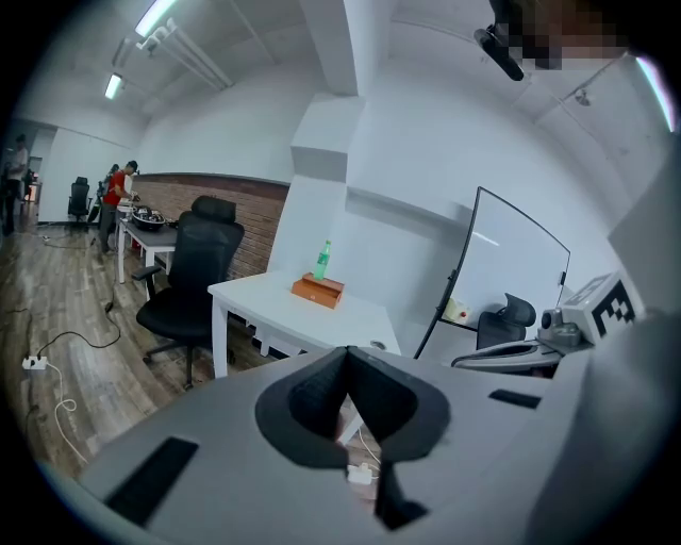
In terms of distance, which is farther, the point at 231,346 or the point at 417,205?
the point at 231,346

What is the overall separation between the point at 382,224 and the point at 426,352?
1150 millimetres

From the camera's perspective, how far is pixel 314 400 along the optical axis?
6.5 centimetres

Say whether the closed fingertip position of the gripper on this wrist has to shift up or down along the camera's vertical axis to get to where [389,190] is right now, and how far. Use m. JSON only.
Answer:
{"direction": "up", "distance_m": 0.596}

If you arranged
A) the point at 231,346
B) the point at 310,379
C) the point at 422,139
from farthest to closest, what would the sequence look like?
the point at 231,346, the point at 422,139, the point at 310,379

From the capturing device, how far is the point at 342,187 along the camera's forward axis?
1020 mm

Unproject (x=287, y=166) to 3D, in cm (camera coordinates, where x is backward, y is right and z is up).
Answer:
(-112.9, -44.2, 83.8)

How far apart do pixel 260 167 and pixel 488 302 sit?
2.035m

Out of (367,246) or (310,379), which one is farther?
(367,246)

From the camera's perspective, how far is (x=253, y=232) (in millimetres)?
1374

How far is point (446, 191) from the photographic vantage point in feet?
3.067

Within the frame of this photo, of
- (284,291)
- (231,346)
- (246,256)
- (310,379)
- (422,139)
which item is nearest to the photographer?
(310,379)

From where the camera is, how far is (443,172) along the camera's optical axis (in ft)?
3.025

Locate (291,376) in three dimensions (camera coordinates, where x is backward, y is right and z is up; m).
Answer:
(-0.063, -0.023, -0.048)

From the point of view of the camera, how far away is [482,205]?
780 millimetres

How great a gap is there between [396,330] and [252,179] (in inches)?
73.08

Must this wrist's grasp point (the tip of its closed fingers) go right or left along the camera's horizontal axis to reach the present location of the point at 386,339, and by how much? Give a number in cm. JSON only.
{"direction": "right", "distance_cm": 17.9}

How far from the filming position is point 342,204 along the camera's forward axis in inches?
43.60

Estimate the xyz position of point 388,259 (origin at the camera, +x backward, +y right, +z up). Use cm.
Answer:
(-119.7, 35.4, 8.4)

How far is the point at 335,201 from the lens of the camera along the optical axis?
40.78 inches

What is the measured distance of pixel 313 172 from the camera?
1.021 m

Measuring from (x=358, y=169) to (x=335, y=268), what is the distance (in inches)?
29.69

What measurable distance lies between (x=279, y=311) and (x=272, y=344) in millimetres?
839

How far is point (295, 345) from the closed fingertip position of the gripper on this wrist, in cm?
49.5

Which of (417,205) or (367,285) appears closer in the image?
(417,205)

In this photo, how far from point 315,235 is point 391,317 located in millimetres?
868

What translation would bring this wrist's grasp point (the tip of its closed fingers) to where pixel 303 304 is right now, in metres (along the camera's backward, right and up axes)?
(-0.606, -0.186, -0.107)
